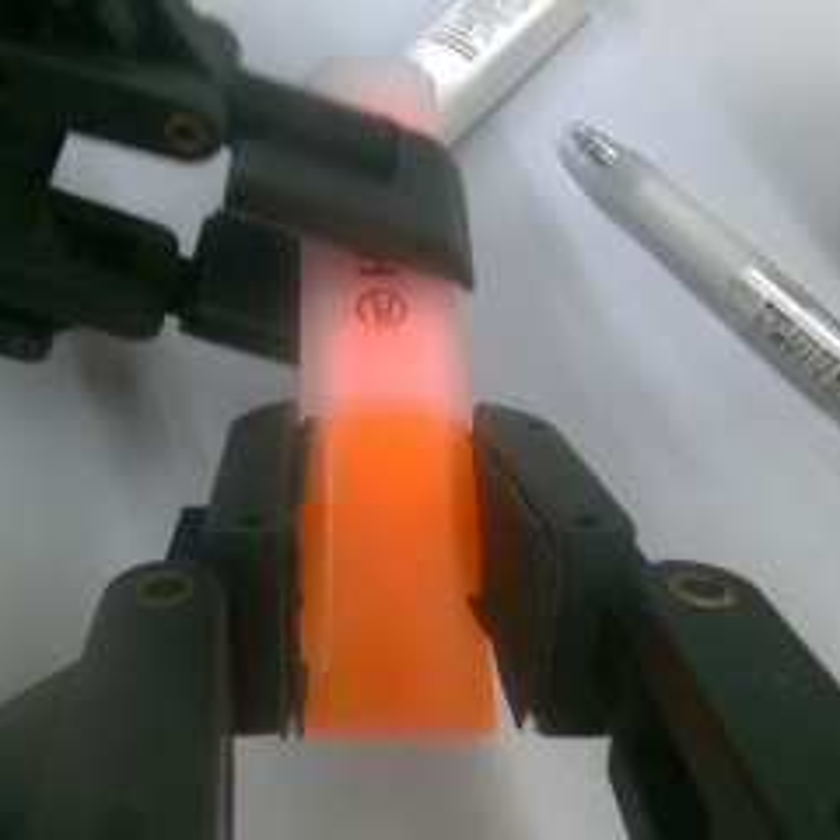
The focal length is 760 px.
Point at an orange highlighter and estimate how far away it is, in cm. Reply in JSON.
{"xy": [397, 659], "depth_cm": 7.6}
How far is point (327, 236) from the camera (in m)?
0.091
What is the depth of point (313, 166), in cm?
10.3
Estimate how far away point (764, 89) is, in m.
0.186
